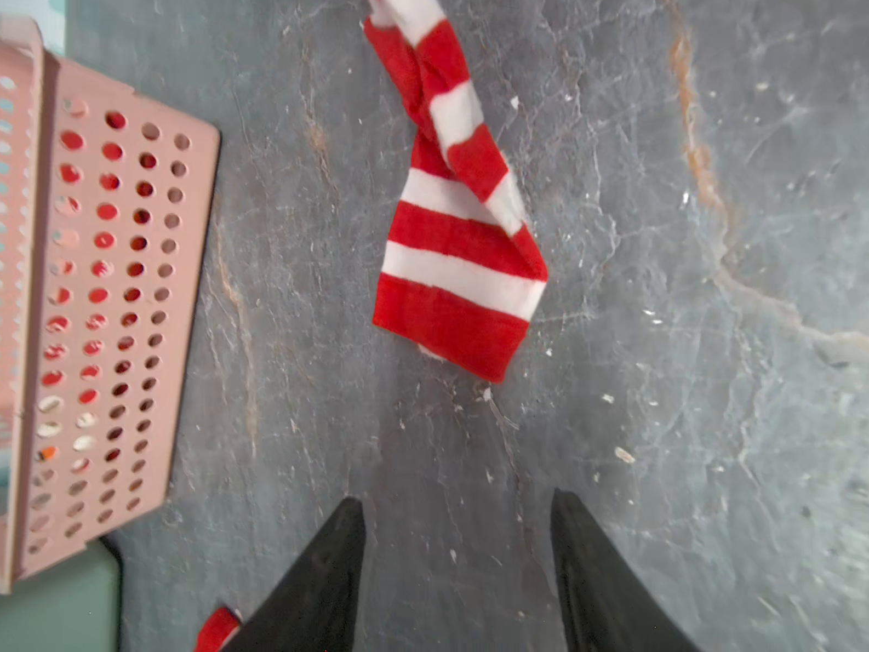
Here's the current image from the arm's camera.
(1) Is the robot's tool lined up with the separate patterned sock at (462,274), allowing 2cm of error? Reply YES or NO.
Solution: NO
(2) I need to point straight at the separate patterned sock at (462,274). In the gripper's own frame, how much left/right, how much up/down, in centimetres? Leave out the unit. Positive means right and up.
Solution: (0.3, 3.5)
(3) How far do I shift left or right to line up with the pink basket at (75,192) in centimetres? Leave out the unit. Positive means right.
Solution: -18.8
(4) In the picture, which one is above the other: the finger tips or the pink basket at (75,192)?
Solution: the pink basket at (75,192)
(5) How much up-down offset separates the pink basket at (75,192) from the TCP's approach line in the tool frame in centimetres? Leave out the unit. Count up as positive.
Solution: 5.6
